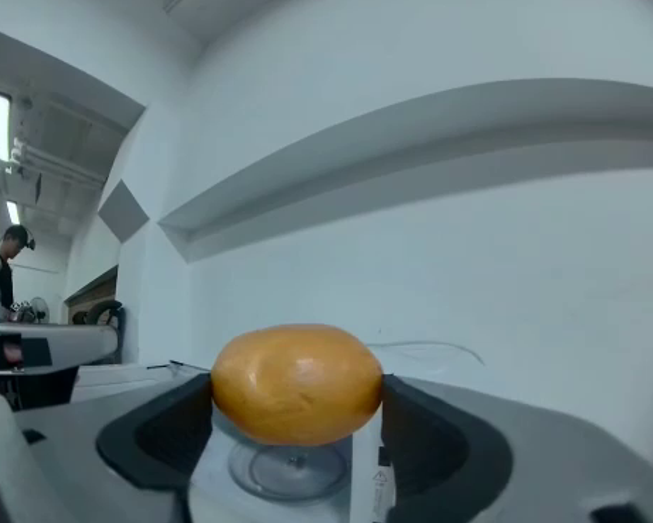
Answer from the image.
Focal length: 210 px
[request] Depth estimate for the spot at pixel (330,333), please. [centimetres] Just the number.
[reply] 9.1
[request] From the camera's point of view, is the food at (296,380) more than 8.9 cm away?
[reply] no
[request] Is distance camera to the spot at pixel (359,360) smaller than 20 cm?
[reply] yes
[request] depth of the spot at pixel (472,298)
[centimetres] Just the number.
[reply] 42.1
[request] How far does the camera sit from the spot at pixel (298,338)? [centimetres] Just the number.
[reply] 8.4
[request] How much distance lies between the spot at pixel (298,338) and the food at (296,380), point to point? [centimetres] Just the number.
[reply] 1.8
